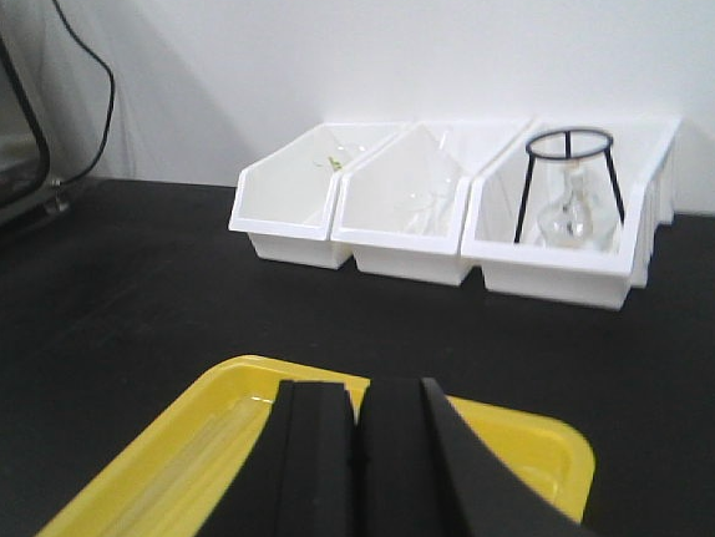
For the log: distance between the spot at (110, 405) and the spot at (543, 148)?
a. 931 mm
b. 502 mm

b

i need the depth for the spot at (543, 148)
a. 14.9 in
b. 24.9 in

b

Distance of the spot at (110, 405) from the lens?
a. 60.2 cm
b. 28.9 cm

a

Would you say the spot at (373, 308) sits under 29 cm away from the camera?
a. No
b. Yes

a

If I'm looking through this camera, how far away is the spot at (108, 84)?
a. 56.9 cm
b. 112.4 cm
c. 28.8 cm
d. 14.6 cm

b

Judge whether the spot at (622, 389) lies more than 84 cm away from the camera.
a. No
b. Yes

a

